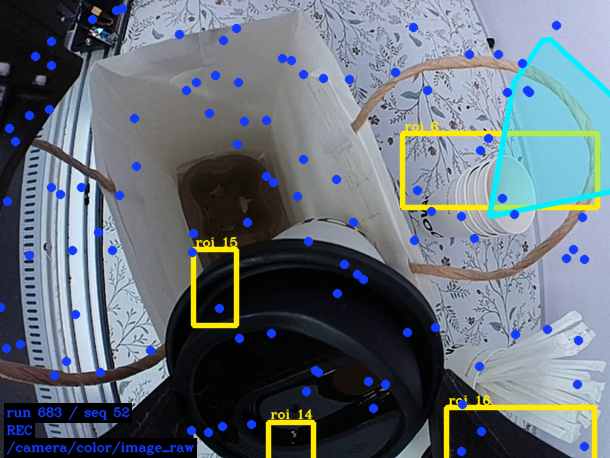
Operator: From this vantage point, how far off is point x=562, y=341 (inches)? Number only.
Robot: 9.6
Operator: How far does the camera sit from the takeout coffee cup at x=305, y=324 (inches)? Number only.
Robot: 2.7
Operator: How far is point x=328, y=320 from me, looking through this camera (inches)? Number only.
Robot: 2.7
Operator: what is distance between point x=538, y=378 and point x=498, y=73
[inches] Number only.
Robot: 22.6
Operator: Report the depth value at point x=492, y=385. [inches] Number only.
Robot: 13.3
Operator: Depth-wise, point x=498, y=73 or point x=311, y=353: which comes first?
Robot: point x=311, y=353
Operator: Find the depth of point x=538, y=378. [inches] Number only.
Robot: 11.4
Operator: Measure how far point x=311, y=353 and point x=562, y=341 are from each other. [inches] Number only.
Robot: 12.5
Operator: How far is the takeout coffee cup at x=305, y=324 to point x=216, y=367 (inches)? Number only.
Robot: 1.2
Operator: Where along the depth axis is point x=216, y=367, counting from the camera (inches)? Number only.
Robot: 3.1
